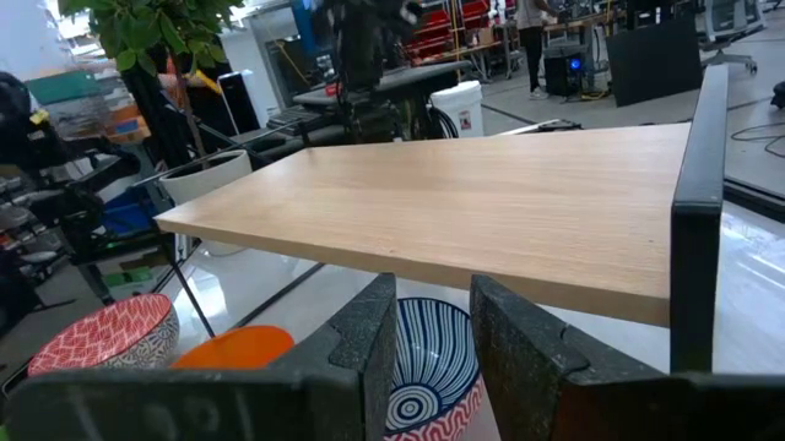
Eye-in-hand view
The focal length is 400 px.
(1) After a 300 mm push forward along its pointing axis, is the end effector still shy of the blue-grey patterned bowl at (428, 360)? True or false?
Solution: False.
(2) I'm the arm. In my wrist camera, how far is the blue-grey patterned bowl at (428, 360) above or below where I'm pointing?
Solution: 159 mm down.
